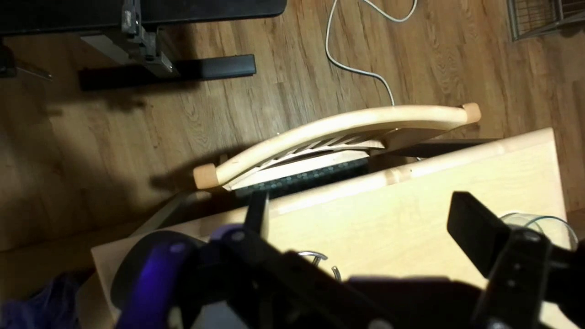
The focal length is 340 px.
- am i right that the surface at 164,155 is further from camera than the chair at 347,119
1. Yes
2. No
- 1
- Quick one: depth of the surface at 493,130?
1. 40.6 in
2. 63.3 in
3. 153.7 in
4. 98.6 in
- 2
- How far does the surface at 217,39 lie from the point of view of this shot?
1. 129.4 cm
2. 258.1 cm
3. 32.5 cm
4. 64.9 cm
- 1
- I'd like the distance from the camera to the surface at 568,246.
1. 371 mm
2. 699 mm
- 2
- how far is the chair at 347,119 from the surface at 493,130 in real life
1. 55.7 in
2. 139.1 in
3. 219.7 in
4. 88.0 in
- 1
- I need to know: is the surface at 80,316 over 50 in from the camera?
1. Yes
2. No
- 2
